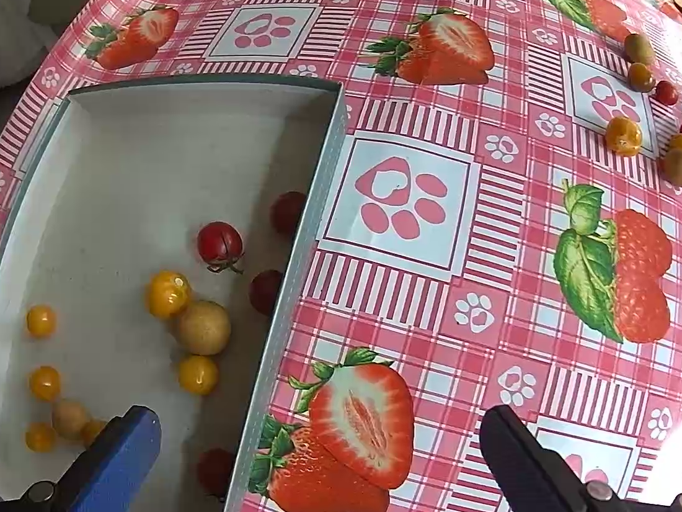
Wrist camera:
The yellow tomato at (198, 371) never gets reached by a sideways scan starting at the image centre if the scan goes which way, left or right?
right
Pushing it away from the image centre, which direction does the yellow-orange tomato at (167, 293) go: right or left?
left
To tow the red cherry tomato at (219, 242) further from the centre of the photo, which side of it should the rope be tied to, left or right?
left
